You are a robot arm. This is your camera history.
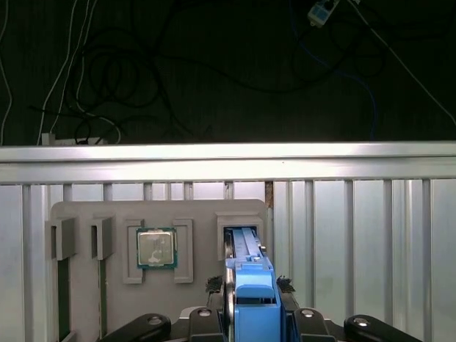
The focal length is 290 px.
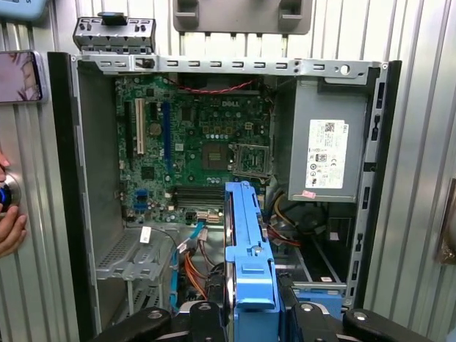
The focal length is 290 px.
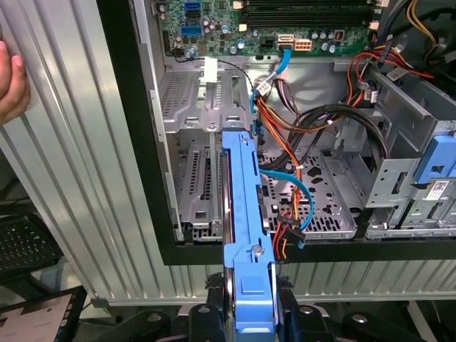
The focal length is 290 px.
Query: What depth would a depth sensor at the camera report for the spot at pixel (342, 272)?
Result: 644mm.
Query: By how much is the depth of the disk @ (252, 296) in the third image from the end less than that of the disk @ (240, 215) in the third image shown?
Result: 33mm.
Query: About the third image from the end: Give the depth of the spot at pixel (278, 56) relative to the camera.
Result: 1118mm.
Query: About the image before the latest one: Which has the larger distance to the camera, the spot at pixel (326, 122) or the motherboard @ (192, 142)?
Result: The motherboard @ (192, 142).
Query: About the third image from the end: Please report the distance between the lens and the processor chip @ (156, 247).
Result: 265mm.
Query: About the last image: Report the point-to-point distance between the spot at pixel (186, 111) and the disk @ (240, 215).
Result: 137mm.
